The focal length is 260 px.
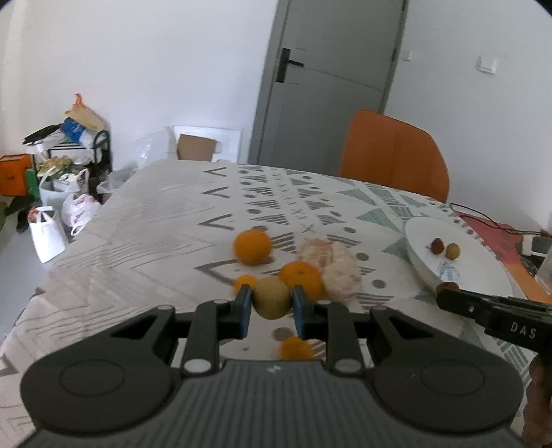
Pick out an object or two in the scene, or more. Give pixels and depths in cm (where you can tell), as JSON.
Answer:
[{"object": "small yellow-green fruit", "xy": [271, 298], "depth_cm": 14.0}, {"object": "black cable", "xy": [496, 224]}, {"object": "grey door", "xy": [331, 79], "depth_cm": 142.5}, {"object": "rack", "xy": [103, 139], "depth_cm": 133.3}]

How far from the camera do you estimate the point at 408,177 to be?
2.658 feet

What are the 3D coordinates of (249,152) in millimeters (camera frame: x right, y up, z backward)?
(-168, 520, -1643)

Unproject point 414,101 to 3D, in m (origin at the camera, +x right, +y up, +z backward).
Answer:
(0.850, 0.790, -1.253)

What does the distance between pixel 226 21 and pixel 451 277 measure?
1655 millimetres

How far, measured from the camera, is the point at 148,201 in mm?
325

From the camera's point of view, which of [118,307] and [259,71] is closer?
[118,307]

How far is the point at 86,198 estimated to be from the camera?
1.115 m

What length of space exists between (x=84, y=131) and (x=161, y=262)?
1.567 m

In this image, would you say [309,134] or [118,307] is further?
[309,134]

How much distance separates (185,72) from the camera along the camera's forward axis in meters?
1.290

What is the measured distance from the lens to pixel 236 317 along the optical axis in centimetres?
10.0

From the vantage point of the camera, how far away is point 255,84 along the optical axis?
1.403m

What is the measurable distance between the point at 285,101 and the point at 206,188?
134.3 cm

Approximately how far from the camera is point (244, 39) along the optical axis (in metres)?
1.224

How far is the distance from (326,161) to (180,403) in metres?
1.821

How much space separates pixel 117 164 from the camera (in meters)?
1.530

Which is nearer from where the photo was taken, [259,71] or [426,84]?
[426,84]
